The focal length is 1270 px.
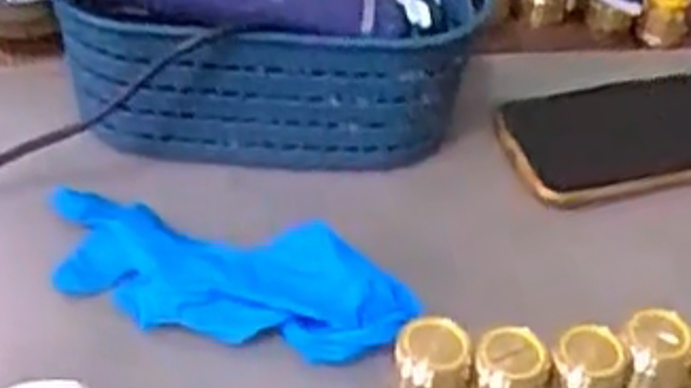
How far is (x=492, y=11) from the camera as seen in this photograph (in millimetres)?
746

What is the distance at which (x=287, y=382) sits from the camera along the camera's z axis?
1.853ft

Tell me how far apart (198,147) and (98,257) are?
89 millimetres

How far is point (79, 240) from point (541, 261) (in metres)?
0.241

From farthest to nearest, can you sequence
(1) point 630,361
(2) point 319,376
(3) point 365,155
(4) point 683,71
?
(4) point 683,71
(3) point 365,155
(2) point 319,376
(1) point 630,361

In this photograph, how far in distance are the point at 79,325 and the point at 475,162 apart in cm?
22.7

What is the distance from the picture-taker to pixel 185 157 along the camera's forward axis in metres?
0.657

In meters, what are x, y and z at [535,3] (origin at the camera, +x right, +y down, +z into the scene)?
(0.111, -0.112, 0.746)

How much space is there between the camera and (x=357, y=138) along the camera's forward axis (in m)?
0.650

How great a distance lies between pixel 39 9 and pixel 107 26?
4.48 inches

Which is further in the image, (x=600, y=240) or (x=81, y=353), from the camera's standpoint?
(x=600, y=240)

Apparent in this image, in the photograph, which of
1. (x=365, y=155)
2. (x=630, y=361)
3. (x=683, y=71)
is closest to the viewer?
(x=630, y=361)

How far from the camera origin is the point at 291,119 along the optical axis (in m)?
0.638

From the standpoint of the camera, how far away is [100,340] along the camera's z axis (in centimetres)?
56.9

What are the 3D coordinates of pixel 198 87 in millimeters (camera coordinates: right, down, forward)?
(-73, -52, 624)

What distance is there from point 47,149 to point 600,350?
285 millimetres

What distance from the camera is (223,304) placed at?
574 mm

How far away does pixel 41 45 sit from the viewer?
28.05 inches

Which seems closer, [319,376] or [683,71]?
[319,376]

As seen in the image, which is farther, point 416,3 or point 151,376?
point 416,3

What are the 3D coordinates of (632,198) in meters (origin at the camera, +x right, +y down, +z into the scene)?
(0.152, 0.002, 0.673)

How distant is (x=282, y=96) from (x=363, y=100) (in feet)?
0.132

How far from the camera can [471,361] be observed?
0.516 metres
